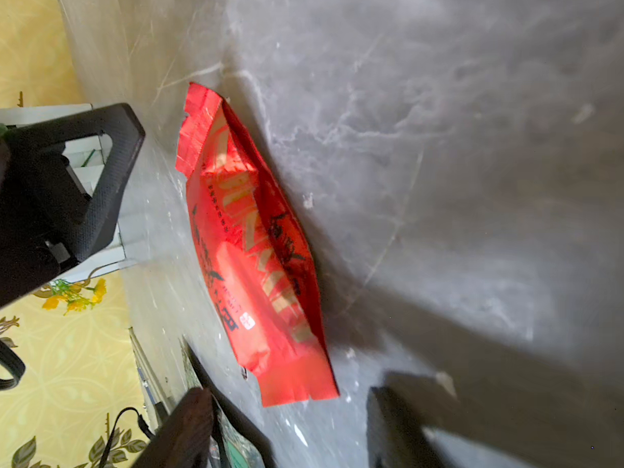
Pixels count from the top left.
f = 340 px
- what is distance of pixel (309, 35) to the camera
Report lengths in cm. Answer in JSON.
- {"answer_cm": 9.0}
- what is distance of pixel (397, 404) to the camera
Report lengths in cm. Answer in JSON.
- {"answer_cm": 9.8}
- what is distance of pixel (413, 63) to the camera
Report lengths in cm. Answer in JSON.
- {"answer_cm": 7.0}
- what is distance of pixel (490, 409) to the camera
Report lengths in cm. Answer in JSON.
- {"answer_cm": 7.7}
